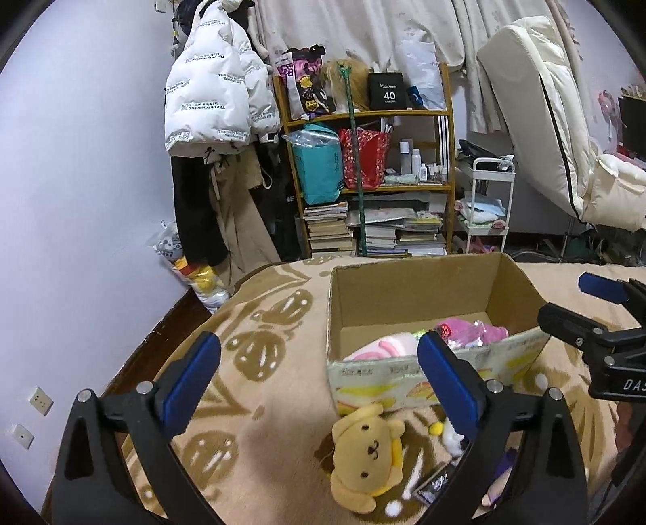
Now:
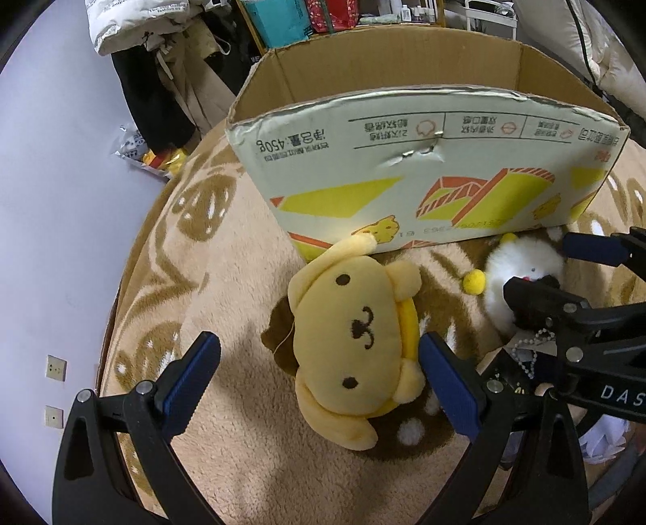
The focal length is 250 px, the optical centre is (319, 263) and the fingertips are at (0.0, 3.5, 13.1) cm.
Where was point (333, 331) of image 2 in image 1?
[357, 451]
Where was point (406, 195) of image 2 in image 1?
[402, 389]
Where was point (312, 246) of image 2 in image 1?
[348, 408]
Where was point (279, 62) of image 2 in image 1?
[337, 278]
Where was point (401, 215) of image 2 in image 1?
[398, 396]
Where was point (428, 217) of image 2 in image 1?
[413, 396]
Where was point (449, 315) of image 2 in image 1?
[420, 446]
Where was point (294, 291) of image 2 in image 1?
[337, 431]
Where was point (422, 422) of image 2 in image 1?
[401, 502]
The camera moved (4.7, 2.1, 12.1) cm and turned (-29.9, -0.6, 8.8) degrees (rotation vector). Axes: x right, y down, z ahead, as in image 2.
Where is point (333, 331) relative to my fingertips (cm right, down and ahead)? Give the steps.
Match in image 1: (357, 451)
Lens distortion: too large to triangulate
Estimated depth ≈ 10.9 cm
Right of the camera = (x − centre x) × depth / focal length = (333 − 319) × 10.9 / 250 = 0.6 cm
Down from the camera = (y − centre y) × depth / focal length = (331 − 263) × 10.9 / 250 = 3.0 cm
From the fingertips = (right, down, depth) − fingertips = (0.6, 3.0, 10.9) − (0.0, 3.5, 13.1) = (0.6, -0.5, -2.2) cm
Is that point where the fingertips would close? maybe
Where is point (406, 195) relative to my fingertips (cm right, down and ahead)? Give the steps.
Match in image 1: (402, 389)
Lens distortion: too large to triangulate
Estimated depth ≈ 11.1 cm
Right of the camera ≈ 4.2 cm
Down from the camera ≈ -3.3 cm
From the fingertips = (right, down, depth) − fingertips = (4.2, -3.3, 11.1) − (0.0, 3.5, 13.1) = (4.2, -6.8, -2.0) cm
Is that point where the fingertips would close? no
